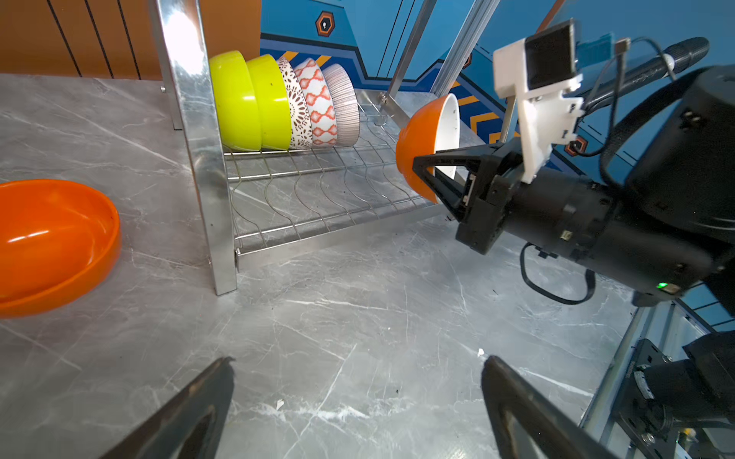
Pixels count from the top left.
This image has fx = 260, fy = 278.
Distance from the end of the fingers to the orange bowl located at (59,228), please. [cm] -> 30.3 cm
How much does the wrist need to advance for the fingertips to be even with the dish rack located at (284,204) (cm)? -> 27.6 cm
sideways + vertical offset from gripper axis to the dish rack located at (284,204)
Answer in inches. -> 4.2 in left; 2.1 in down
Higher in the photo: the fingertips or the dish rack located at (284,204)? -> the dish rack located at (284,204)
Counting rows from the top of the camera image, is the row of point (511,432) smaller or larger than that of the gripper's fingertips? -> larger
